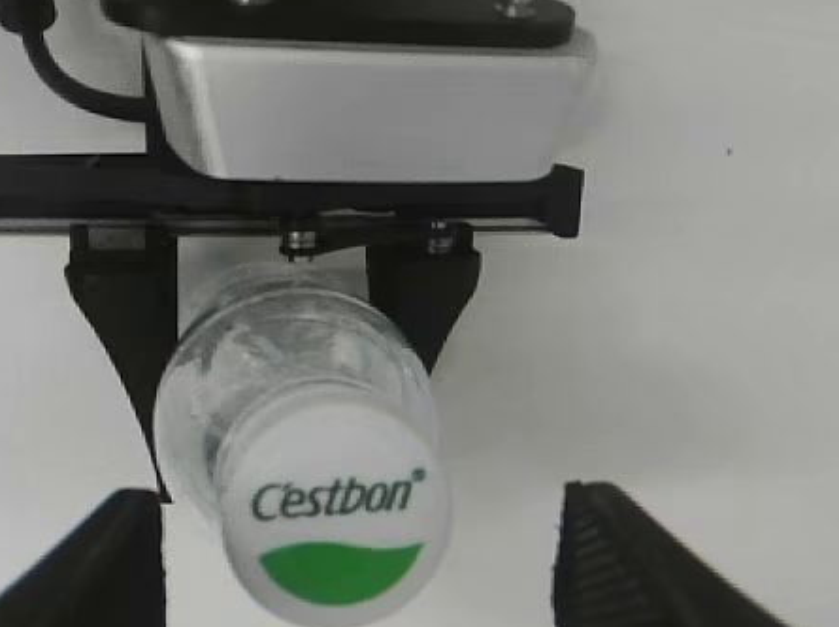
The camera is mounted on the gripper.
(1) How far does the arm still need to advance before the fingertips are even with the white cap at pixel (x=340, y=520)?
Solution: 12 mm
